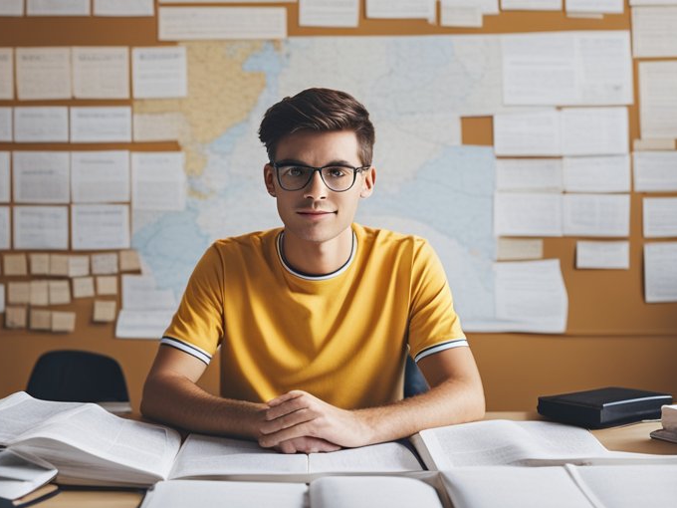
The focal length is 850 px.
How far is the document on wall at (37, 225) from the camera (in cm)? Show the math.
Edge pixels: (12, 228), (69, 228)
True size ≈ 19.7 cm
Size in the image = 69 − 12 = 57 px
Distance from the camera = focal length × true size ÷ size in the image = 850 × 19.7 ÷ 57 = 293.8 cm
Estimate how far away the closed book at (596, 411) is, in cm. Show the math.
Edge pixels: (540, 418), (673, 398)
True size ≈ 25.8 cm
Size in the image = √((673 − 540)² + (418 − 398)²) = 134 px
Distance from the camera = focal length × true size ÷ size in the image = 850 × 25.8 ÷ 134 = 163.7 cm
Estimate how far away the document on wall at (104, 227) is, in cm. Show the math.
Edge pixels: (70, 227), (130, 227)
True size ≈ 21.0 cm
Size in the image = 130 − 70 = 60 px
Distance from the camera = focal length × true size ÷ size in the image = 850 × 21.0 ÷ 60 = 297.5 cm
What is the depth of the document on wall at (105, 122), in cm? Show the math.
Edge pixels: (69, 124), (132, 124)
True size ≈ 21.8 cm
Size in the image = 132 − 69 = 63 px
Distance from the camera = focal length × true size ÷ size in the image = 850 × 21.8 ÷ 63 = 294.1 cm
